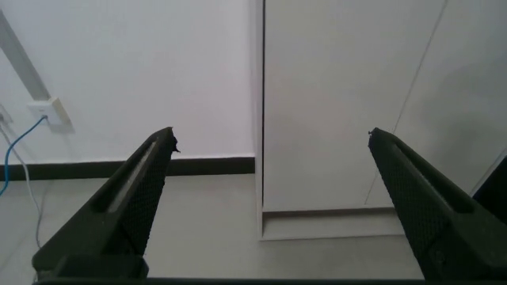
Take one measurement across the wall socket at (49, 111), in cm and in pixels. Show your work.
True size ≈ 6.5 cm
Edges: (34, 115), (63, 109)
Size in the image = √((63 - 34)² + (115 - 109)²) = 30 px
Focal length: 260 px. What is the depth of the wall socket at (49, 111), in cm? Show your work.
Distance from the camera = focal length · true size / size in the image = 260 · 6.5 / 30 = 56.3 cm
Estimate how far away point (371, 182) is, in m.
0.495
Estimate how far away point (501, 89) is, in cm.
37.0
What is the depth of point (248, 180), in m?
0.725
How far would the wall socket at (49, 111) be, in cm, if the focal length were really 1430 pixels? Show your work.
Distance from the camera = focal length · true size / size in the image = 1430 · 6.5 / 30 = 309.8 cm
